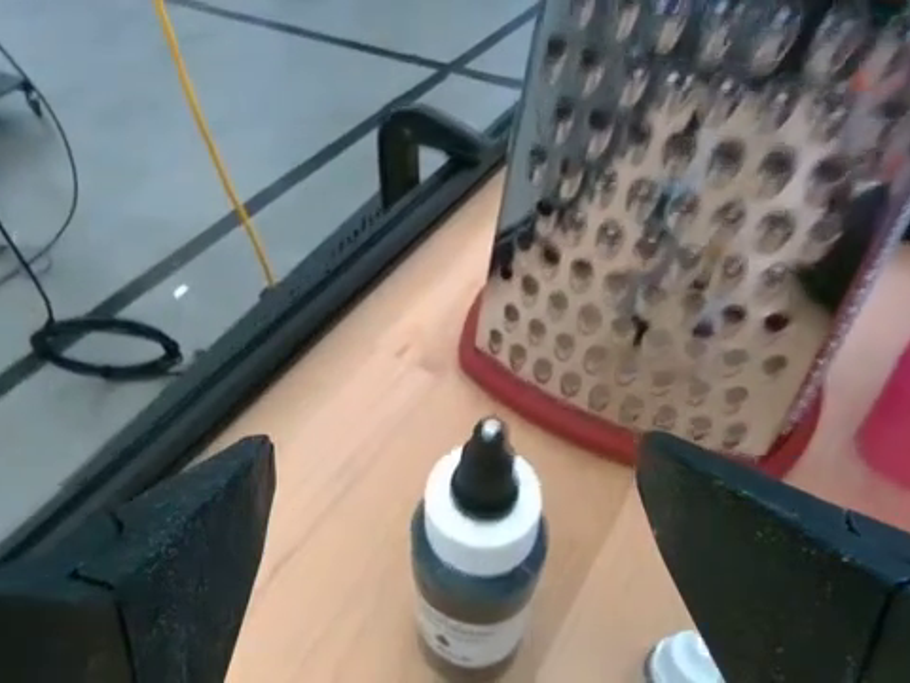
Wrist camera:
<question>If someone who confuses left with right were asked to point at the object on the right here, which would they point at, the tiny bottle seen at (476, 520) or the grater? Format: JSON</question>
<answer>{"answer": "the tiny bottle"}</answer>
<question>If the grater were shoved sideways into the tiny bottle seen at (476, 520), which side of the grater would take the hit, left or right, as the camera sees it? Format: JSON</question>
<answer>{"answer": "left"}</answer>
